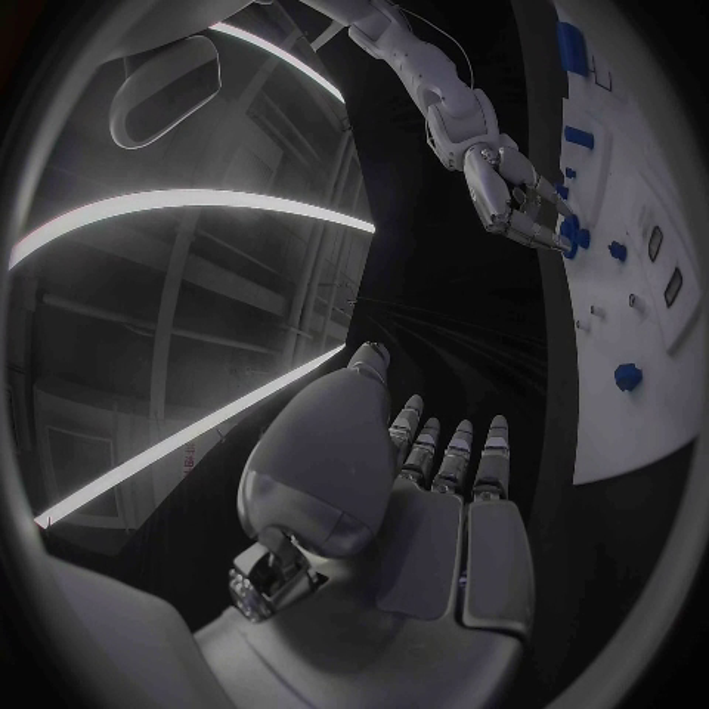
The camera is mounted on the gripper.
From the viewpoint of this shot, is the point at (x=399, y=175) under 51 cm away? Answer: No
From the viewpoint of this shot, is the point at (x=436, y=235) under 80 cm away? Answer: No
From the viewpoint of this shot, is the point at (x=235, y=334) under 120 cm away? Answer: No
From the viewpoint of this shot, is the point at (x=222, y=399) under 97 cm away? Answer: No
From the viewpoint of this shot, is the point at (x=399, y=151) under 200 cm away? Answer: Yes
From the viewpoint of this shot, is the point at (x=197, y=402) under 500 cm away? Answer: Yes
